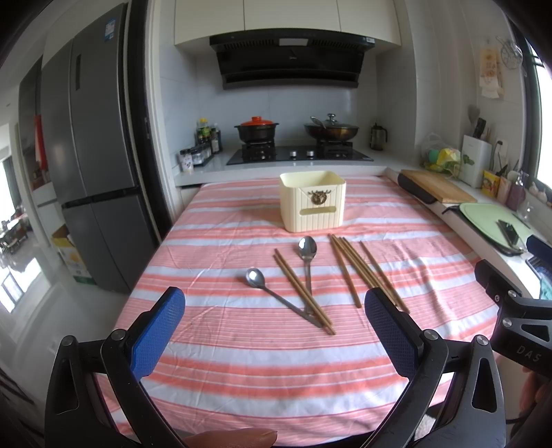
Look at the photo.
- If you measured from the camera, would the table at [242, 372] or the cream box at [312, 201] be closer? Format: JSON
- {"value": "table"}
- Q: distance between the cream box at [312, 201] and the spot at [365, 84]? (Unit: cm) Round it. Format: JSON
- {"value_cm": 127}
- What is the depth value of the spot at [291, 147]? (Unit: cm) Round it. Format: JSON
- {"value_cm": 127}
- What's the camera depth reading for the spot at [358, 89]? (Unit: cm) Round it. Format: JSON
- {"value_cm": 117}
